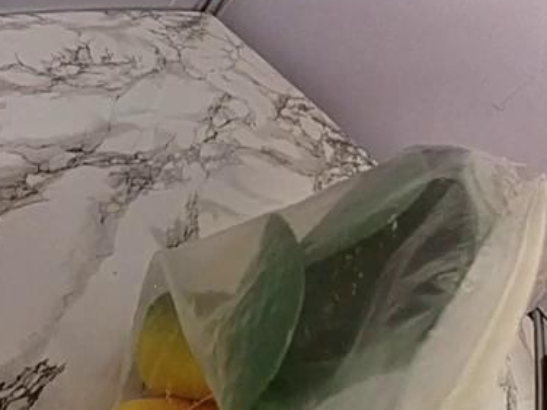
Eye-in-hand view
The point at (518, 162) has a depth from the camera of 64.8cm.
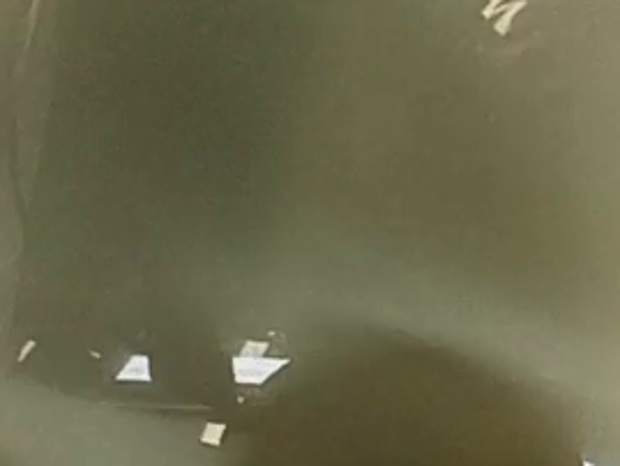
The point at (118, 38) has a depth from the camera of 10.3cm.
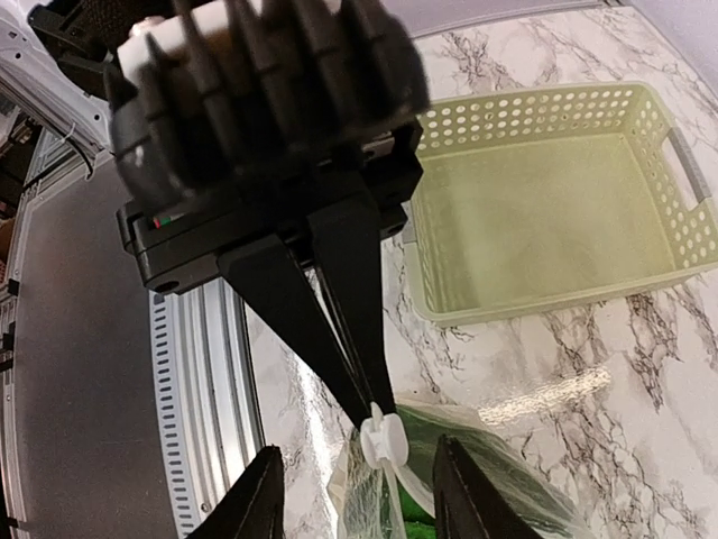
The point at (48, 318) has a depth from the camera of 49.9cm.
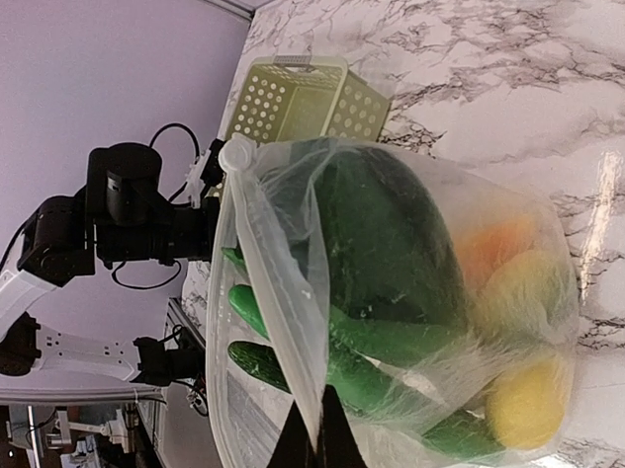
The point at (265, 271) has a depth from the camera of 9.7cm.
